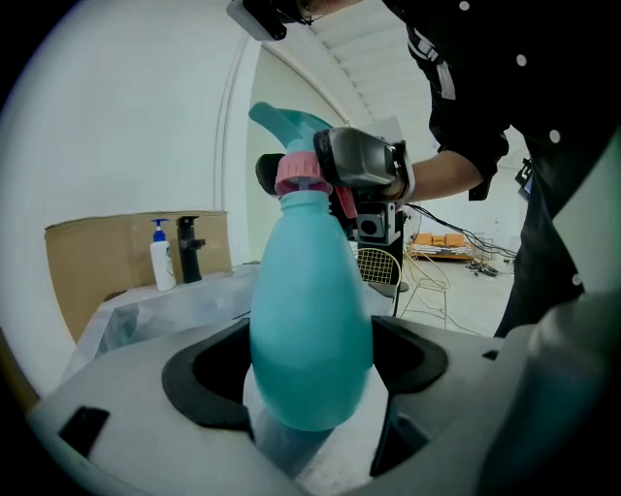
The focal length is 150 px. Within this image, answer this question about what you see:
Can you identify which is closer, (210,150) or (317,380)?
(317,380)

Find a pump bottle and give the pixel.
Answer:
(160, 257)

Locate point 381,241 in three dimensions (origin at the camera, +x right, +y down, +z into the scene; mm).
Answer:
(82, -3, 164)

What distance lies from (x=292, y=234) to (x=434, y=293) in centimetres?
235.7

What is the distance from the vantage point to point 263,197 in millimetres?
862

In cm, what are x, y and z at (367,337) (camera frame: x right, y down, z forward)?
(3.4, 5.9, 8.0)

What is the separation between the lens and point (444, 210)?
7.667 feet

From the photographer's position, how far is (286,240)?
83 millimetres

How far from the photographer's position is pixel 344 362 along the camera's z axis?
2.73 inches

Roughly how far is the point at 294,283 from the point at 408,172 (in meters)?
0.148

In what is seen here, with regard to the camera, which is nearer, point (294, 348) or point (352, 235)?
point (294, 348)

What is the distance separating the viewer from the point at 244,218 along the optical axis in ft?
1.939

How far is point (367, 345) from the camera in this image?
0.079m

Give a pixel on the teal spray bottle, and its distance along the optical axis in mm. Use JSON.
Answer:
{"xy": [310, 310], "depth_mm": 72}

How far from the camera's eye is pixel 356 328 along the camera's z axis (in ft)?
0.251

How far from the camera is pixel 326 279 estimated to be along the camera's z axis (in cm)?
7.6

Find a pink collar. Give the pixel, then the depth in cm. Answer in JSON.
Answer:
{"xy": [302, 175], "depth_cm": 6.7}

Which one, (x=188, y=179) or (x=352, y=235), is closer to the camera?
(x=352, y=235)

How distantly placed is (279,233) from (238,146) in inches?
26.59

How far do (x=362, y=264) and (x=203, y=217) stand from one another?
1345mm

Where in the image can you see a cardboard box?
[97,257]
